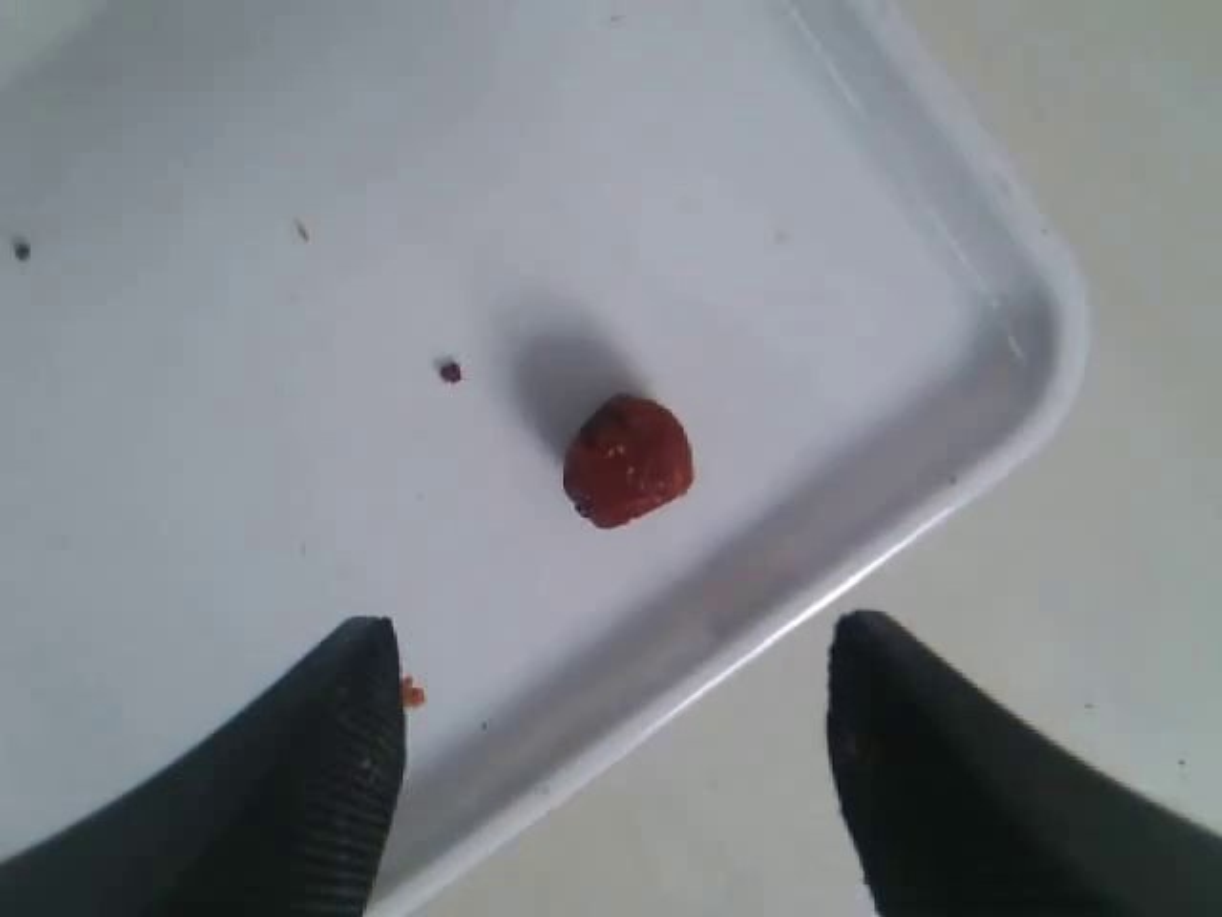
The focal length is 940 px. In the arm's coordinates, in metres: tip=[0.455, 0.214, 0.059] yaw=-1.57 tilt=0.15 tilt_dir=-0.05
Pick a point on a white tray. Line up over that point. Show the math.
White tray: pixel (732, 209)
Going straight down, the gripper lands at: (608, 532)
Error right in the image ≈ 0.023 m
Error up in the image ≈ 0.061 m
Image right, in the arm's axes = (cos(yaw), sin(yaw)) = (cos(-1.57), sin(-1.57)) = (0.001, -1.000)
Image up, in the arm's axes = (-sin(yaw), cos(yaw)) = (1.000, 0.001)
Move = error right × image right + error up × image up = 0.023 × (0.001, -1.000) + 0.061 × (1.000, 0.001) = (0.061, -0.023) m
Goal = tip + move = (0.455, 0.214) + (0.061, -0.023) = (0.516, 0.191) m
Length of the move = √(0.061² + (-0.023)²) = 0.065 m
Lined up before the move (within 0.02 m)? 0.065 ≥ 0.02, so no
